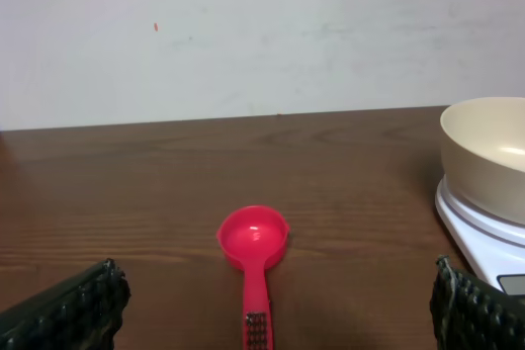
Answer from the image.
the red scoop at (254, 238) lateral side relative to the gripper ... left
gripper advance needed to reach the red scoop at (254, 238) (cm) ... 19.5
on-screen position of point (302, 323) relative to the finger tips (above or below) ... below
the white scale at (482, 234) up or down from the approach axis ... down
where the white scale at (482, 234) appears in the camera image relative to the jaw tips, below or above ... above
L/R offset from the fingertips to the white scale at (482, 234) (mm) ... 182 to the right
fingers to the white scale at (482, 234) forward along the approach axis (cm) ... 17.0
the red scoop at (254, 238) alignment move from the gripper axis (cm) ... 2.7 to the left, 13.6 down
